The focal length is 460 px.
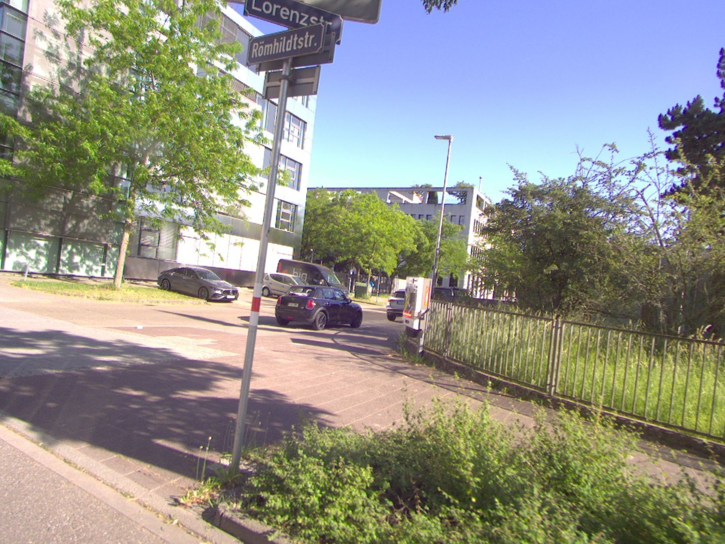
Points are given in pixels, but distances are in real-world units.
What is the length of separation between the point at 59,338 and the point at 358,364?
526cm

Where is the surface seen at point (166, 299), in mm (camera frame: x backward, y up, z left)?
(-19011, -1110, 8222)

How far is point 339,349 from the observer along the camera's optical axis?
10.0 meters

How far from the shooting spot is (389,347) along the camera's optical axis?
452 inches

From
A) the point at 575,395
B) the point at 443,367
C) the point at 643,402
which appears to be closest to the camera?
the point at 643,402

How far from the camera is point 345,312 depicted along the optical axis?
16387 millimetres

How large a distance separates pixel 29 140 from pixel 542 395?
19133 mm

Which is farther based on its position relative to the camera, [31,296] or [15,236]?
[15,236]

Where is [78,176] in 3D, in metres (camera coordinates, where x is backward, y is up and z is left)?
(-17.91, 3.63, 11.21)

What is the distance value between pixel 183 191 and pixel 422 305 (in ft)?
49.2

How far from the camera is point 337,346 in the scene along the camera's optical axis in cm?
1045

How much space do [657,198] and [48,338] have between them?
1103 cm

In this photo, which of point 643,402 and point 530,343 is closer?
point 643,402

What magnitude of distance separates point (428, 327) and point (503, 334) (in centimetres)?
154

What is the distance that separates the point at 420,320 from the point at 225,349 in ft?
12.6

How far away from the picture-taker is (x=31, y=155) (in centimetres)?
1655

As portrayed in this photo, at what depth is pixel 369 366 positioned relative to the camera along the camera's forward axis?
8.19 m

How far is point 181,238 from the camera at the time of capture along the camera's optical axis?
80.3 ft

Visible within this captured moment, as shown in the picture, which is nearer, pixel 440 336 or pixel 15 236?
pixel 440 336

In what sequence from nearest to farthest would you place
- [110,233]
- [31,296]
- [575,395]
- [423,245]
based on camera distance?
[575,395]
[31,296]
[110,233]
[423,245]

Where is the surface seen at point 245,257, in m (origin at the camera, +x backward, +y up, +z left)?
(-32.22, 0.98, 8.27)

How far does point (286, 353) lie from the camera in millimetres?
8632

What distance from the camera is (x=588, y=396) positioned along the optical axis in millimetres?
6483
